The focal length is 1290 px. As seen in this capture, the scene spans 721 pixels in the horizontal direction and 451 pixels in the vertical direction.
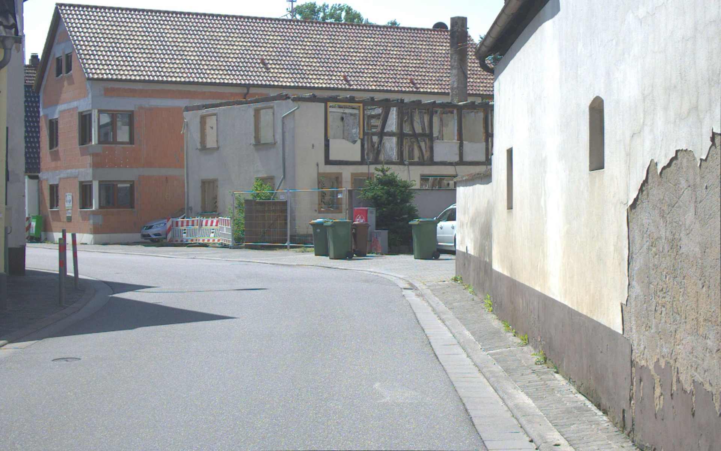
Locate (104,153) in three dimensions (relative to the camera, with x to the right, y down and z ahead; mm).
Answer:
(-10752, -2826, 54568)

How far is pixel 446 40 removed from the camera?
65.9 meters

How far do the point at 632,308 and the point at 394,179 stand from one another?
1227 inches

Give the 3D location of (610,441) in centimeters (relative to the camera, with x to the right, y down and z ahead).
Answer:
(153, 133, 780)

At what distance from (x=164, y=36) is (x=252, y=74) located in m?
4.34

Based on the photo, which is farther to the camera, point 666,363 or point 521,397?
point 521,397

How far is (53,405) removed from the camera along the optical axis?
9.85 metres

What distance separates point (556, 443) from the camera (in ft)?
26.0

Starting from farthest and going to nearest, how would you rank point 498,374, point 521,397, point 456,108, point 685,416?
point 456,108 → point 498,374 → point 521,397 → point 685,416

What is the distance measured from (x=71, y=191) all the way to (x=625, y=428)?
187 feet

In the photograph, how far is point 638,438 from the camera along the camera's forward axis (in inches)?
304

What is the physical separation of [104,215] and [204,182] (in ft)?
18.2

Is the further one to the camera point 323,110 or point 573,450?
point 323,110

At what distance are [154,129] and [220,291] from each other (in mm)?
35081

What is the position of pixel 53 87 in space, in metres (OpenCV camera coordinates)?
(-14.50, -6.30, 61.22)

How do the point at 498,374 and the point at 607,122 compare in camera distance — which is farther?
the point at 498,374

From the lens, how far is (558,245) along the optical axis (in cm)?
1117

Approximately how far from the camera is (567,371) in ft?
35.4

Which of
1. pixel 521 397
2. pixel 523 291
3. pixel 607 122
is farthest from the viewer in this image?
pixel 523 291

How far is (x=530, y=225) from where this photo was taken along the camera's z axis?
43.8ft

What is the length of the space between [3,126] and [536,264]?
8.80 m

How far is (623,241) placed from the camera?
8115 millimetres

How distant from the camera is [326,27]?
208ft
